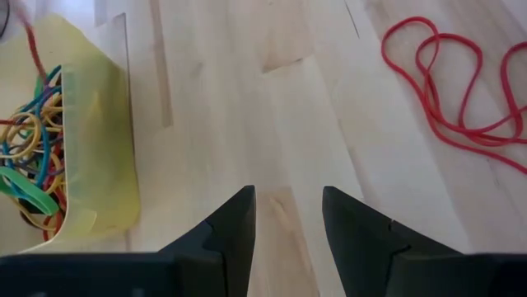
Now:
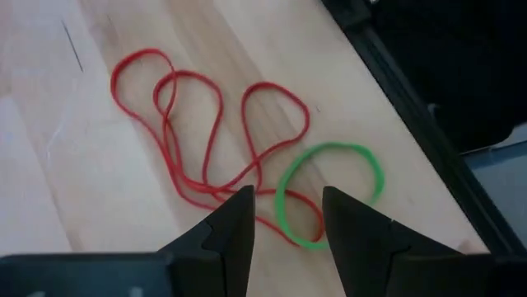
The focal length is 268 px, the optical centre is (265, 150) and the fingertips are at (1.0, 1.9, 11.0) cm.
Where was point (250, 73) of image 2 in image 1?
[514, 34]
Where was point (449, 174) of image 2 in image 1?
out of view
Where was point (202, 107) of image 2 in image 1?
[460, 64]
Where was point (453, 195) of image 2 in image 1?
out of view
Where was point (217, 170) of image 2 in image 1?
[473, 117]
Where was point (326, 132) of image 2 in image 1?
out of view
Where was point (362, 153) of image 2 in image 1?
out of view
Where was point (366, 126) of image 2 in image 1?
out of view
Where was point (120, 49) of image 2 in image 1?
[389, 19]
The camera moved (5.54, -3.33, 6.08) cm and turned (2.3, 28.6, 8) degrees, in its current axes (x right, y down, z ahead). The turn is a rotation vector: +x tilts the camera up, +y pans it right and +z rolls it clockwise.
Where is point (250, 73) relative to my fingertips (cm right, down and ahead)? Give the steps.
Match in image 1: (514, 34)
Lens distortion: small
With the camera's turn undone = (514, 34) rotated by (-2.3, -28.6, -8) degrees = (320, 55)
Shift in x = 320 - 250 = 70 px
Pixels from centre = 320 - 265 = 55 px
Depth = (focal length * move right - pixels from centre * move ahead) / shift = (268 * 5.54 - 55 * 6.08) / 70 = (1484.72 - 334.4) / 70 = 1150.32 / 70 = 16.4 cm
Right of the camera = (x - centre x) * depth / focal length = (250 - 265) * 16.4 / 268 = -0.9 cm
Down from the camera = (y - centre y) * depth / focal length = (73 - 150) * 16.4 / 268 = -4.7 cm
From the fingertips = (right, down, depth) - fingertips = (-0.9, -4.7, 16.4) - (1.0, 1.9, 11.0) = (-1.9, -6.6, 5.4) cm
Is that point where the fingertips would close? no
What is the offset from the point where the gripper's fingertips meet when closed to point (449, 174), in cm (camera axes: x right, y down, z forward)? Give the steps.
Match in image 1: out of view, so can't triangulate
Depth by eye ≈ 15.7 cm
Right of the camera = (x - centre x) * depth / focal length = (449 - 265) * 15.7 / 268 = 10.8 cm
Down from the camera = (y - centre y) * depth / focal length = (174 - 150) * 15.7 / 268 = 1.4 cm
From the fingertips = (right, down, depth) - fingertips = (10.8, 1.4, 15.7) - (1.0, 1.9, 11.0) = (9.8, -0.5, 4.7) cm
Is that point where the fingertips would close? no
